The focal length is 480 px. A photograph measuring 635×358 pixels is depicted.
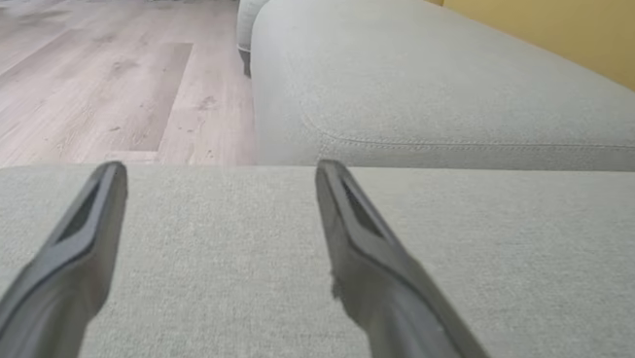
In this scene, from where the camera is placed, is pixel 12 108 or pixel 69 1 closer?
pixel 12 108

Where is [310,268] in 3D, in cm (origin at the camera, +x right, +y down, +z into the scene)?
(-0.5, 5.5, 30.0)

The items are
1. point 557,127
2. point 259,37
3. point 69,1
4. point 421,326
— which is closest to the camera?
point 421,326

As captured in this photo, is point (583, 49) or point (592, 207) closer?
point (592, 207)

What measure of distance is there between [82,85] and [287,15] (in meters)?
0.90

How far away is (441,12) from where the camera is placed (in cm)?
128.4

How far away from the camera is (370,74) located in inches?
29.06

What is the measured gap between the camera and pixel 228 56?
6.831 ft

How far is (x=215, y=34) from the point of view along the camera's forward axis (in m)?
2.44

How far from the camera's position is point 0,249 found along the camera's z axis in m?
0.29

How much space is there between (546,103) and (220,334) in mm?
597

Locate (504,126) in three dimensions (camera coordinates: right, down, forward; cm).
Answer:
(22.7, -6.6, 64.0)

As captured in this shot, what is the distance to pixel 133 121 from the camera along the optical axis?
1.37m

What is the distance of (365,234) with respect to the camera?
0.09 m

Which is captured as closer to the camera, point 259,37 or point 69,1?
point 259,37

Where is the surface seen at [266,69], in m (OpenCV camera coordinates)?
(-0.108, -0.235, 1.010)

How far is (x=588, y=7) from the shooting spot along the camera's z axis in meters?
0.98

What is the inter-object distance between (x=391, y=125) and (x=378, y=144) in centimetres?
3.4

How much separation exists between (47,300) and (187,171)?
1.184 ft

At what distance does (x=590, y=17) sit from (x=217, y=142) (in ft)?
2.87

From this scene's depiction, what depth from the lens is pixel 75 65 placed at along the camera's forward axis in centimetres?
178.6

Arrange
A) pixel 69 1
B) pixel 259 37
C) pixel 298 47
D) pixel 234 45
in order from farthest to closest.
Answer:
pixel 69 1
pixel 234 45
pixel 259 37
pixel 298 47

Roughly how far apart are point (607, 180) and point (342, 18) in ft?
2.45
